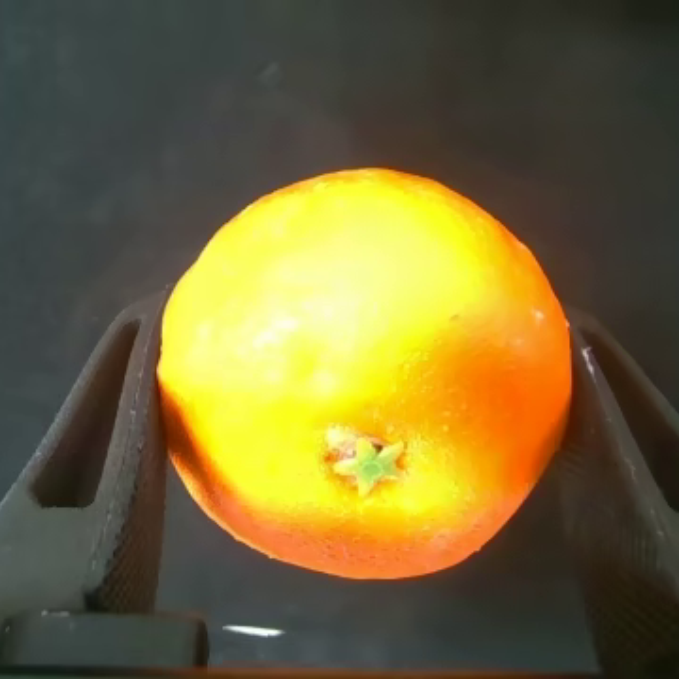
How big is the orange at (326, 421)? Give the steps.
Real size ≈ 7.1 cm
Edge pixels: (237, 536), (488, 215)
Size in the image = √((488 - 237)² + (536 - 215)²) = 407 px
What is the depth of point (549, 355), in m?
0.102
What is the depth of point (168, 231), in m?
0.192
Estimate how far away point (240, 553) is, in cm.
23.2
